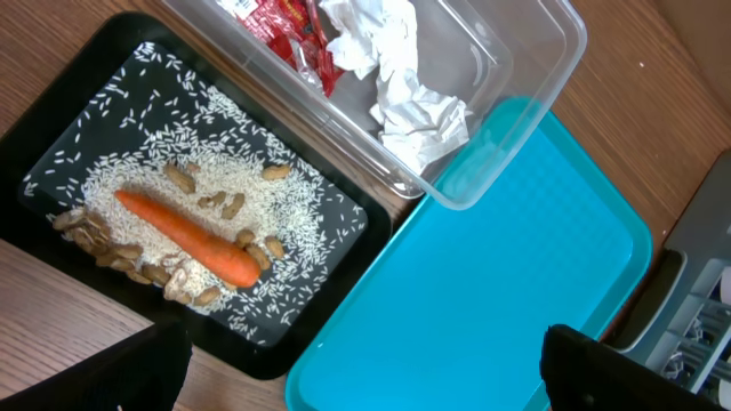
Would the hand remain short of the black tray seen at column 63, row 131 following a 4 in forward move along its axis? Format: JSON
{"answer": true}
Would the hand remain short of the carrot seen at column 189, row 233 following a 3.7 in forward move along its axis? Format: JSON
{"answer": true}
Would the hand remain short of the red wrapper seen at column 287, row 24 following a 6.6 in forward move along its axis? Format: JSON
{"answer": true}
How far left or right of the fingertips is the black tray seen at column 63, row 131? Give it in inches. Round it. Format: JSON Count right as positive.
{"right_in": -9}
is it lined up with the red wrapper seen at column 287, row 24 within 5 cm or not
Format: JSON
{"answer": false}
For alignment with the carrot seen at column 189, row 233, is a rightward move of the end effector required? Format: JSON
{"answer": false}
